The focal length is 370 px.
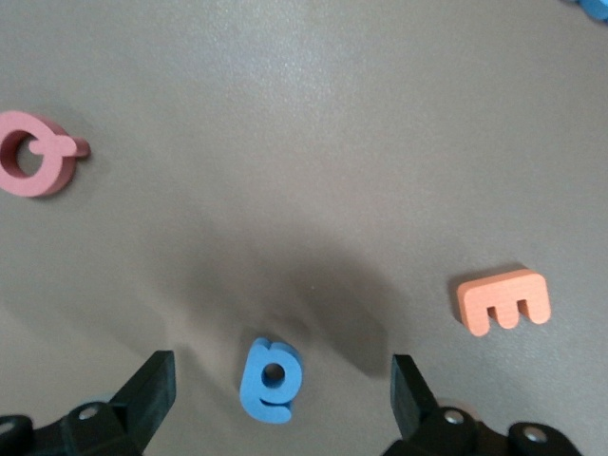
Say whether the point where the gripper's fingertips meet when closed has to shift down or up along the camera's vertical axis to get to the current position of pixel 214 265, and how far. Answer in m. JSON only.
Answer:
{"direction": "up", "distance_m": 0.048}

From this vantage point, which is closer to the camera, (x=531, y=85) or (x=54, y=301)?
(x=531, y=85)

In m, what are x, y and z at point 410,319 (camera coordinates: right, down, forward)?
(0.043, 0.036, 0.152)

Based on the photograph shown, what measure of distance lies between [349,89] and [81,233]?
0.409 ft

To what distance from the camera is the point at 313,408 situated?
16.1 centimetres

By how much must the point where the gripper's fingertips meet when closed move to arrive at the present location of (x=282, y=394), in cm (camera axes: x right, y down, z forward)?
(0.0, 0.5, -1.3)

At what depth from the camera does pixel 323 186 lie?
14.6 centimetres

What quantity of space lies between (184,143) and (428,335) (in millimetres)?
127

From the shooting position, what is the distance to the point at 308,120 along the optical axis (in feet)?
0.468

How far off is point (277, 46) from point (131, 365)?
147mm

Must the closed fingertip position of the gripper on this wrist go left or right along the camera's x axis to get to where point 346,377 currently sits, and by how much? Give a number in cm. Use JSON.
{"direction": "right", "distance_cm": 2.7}

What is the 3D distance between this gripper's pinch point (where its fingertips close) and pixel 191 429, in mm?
50

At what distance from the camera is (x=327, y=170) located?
0.476 feet

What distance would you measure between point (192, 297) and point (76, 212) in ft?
0.197

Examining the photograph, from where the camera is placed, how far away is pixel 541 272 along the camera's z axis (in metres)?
0.147

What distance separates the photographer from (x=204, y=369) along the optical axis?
16.0 centimetres

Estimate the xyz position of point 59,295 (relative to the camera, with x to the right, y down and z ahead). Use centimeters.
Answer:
(-10.7, 2.8, 15.8)

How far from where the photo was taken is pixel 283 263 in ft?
0.497

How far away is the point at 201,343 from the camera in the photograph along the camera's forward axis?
0.520ft

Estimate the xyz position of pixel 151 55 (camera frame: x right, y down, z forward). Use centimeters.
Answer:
(-6.0, -6.9, 14.2)

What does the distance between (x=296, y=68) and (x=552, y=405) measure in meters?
0.174

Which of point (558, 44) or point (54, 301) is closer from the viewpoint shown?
point (558, 44)

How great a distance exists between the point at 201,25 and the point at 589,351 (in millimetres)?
203

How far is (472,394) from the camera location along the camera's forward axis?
0.512 feet
